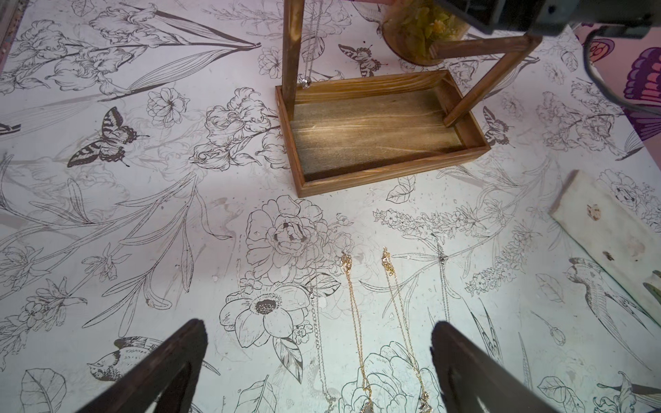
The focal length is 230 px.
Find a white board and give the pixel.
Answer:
[608, 228]

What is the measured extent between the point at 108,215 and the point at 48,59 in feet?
0.81

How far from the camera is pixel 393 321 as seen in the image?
11.22 inches

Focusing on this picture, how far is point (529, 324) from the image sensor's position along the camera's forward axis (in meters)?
0.31

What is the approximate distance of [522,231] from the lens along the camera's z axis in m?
0.36

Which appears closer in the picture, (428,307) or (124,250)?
(124,250)

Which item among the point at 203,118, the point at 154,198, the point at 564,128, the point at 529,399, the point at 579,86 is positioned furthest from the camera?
the point at 579,86

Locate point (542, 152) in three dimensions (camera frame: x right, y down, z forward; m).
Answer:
(0.410, -0.086, 0.426)

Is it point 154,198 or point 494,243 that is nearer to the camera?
point 154,198

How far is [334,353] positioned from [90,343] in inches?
9.78

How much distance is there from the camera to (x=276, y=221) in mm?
302

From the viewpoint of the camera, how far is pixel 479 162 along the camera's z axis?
0.39 metres

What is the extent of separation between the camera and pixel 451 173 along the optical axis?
1.226 ft

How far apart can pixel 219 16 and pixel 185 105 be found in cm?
18.5

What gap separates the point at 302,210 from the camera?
0.31 meters

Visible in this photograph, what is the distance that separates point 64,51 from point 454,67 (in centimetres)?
64.8

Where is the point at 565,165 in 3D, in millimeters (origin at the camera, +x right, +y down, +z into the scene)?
(451, -62, 424)

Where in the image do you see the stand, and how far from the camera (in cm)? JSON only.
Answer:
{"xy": [375, 131], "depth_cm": 37.2}

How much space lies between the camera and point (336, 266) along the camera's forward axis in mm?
295
